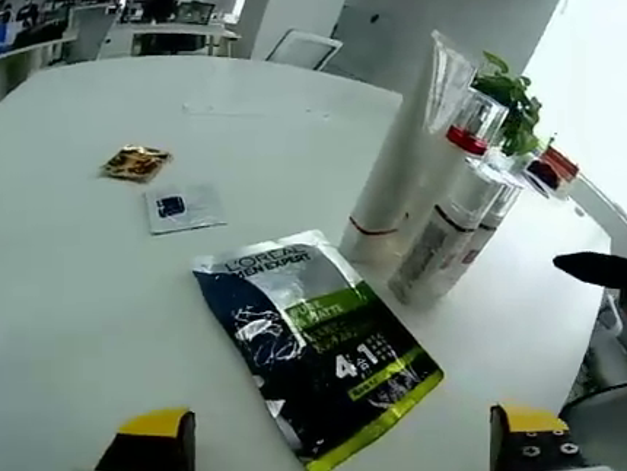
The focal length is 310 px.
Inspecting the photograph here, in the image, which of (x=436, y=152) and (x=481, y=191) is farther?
(x=436, y=152)

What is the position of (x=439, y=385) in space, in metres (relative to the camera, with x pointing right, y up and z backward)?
(0.087, -0.104, -0.183)

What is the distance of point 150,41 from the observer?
238.4cm

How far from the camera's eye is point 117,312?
6.29 inches

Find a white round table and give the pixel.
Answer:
(41, 287)

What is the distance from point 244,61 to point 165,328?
0.986m

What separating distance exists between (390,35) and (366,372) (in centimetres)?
338.0

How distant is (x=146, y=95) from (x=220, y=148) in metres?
0.265

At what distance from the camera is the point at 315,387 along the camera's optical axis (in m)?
0.159

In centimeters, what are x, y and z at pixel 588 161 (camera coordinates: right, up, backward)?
(196.5, 62.8, -152.6)

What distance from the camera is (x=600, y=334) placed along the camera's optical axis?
3.162 feet

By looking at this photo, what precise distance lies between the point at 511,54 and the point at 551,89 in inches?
17.58

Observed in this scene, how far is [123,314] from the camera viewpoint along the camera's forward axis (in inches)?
6.32

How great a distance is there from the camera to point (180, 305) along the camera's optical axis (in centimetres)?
17.9

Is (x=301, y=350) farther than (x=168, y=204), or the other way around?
(x=168, y=204)

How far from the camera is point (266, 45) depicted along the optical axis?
238.2 cm

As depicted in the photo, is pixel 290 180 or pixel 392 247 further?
pixel 290 180

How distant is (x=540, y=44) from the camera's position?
1.589 m
